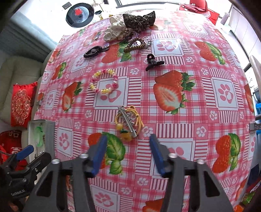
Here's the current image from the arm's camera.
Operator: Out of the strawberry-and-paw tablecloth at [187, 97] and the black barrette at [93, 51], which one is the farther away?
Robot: The black barrette
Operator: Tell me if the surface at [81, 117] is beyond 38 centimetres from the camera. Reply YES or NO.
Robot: NO
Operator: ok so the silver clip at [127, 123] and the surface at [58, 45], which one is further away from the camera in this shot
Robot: The surface at [58, 45]
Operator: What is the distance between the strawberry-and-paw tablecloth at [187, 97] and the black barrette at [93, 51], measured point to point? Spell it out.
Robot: Twenty-eight centimetres
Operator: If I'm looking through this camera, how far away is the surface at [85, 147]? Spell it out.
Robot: Nineteen centimetres
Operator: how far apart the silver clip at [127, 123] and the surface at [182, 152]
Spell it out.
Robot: Eleven centimetres
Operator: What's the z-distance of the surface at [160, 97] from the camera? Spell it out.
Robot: Seventeen centimetres
